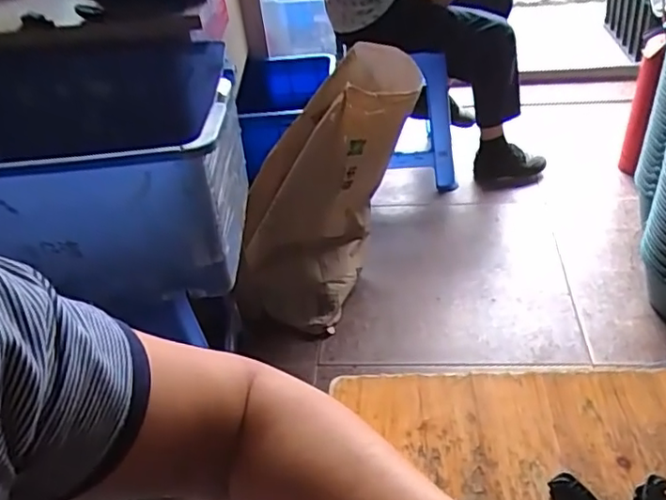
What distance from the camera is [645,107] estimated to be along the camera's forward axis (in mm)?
1714

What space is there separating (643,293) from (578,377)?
1.219 meters

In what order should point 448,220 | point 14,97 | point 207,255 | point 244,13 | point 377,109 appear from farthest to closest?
point 448,220, point 244,13, point 377,109, point 14,97, point 207,255

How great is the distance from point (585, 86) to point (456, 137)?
74.7 centimetres

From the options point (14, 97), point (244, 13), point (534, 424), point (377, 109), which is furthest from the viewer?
point (244, 13)

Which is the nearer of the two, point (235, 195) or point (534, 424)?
point (534, 424)

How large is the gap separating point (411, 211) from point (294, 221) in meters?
0.525

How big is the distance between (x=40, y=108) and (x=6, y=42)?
11.9 centimetres

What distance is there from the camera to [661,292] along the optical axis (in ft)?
4.487

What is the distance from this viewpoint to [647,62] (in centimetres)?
164.7

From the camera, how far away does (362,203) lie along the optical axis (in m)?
1.403

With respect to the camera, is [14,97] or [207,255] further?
[14,97]

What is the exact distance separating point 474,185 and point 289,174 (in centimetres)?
75.2

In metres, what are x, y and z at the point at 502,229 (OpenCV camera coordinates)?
(0.468, -0.056, 1.630)

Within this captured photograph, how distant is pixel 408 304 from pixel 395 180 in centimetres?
47.5

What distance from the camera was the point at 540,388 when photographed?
14.79 inches

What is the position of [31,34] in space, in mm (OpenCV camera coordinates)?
(-438, -314, 891)

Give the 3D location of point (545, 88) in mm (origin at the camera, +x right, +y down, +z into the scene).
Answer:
(783, -594, 2164)

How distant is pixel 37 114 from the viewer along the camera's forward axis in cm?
99.1

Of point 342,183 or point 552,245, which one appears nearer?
point 342,183

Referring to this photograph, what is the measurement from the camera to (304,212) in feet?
4.411

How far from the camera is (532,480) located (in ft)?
1.086

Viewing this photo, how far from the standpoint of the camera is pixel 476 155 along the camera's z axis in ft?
6.071
